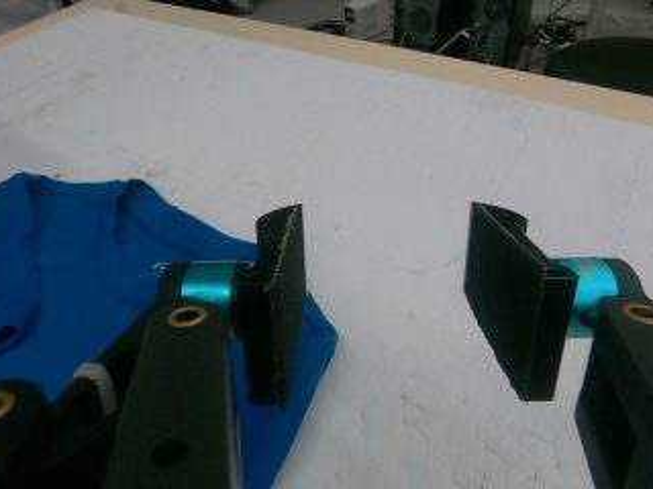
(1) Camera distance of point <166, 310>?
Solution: Estimated at 0.074 metres.
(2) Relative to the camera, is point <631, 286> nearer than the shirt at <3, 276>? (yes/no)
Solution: yes
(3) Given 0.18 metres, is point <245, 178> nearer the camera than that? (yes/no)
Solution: no
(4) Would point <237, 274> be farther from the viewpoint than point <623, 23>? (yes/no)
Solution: no
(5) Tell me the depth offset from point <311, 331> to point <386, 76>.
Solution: I'd say 0.177 metres.
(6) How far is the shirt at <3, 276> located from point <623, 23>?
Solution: I get 2.314 metres.
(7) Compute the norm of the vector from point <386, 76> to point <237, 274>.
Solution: That's roughly 0.352 metres.
